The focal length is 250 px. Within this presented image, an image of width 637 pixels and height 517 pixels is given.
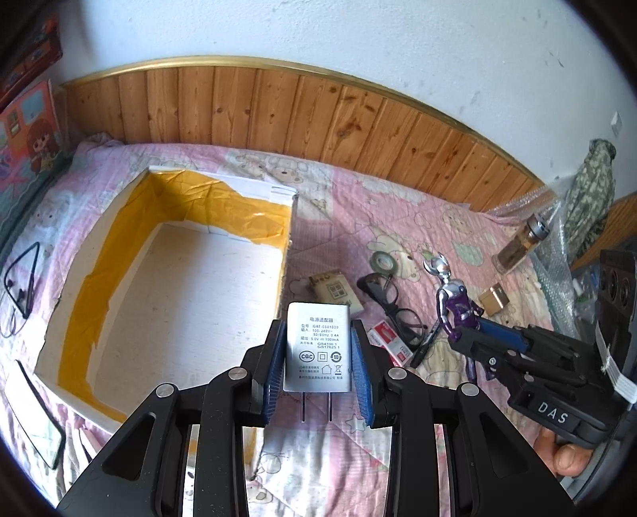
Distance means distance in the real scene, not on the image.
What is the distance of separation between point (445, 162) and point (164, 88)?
72.2cm

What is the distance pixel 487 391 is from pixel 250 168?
2.127 ft

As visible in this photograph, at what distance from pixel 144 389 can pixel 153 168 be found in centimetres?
28.7

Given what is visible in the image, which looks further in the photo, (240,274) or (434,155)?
(434,155)

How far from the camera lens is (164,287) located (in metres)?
0.299

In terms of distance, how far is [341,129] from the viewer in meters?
0.498

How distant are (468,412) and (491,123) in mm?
686

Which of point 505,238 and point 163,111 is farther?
point 505,238

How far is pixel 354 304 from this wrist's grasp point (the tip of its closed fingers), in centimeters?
21.2

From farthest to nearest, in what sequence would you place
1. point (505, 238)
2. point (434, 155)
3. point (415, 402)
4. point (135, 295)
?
point (505, 238), point (434, 155), point (135, 295), point (415, 402)

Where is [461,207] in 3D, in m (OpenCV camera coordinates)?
(0.448, -0.171, 0.645)

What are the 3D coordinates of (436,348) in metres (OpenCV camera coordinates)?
(0.197, 0.139, 0.348)

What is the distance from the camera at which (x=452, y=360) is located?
34.0 cm

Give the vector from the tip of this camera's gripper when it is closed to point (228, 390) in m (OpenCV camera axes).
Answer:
(-0.028, 0.007, -0.060)

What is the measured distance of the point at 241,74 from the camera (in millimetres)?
381

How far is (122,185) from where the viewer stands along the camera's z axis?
38.3 cm

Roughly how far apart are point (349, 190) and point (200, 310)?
0.395 m

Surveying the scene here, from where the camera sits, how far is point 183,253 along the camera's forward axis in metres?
0.338

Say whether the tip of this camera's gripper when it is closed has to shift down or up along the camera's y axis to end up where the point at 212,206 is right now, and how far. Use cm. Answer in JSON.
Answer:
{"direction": "up", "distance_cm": 11.7}

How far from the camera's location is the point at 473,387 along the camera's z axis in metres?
0.064

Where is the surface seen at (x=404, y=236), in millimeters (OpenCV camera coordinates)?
(185, -57, 486)

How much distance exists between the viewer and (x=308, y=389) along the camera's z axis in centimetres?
9.9

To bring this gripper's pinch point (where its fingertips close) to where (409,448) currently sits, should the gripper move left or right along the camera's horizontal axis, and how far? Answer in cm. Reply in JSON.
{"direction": "right", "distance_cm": 2.5}

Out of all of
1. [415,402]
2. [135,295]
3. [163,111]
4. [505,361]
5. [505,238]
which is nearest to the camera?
[415,402]

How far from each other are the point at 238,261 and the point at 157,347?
0.173 metres

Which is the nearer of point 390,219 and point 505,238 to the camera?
point 390,219

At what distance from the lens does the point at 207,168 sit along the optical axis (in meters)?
0.455
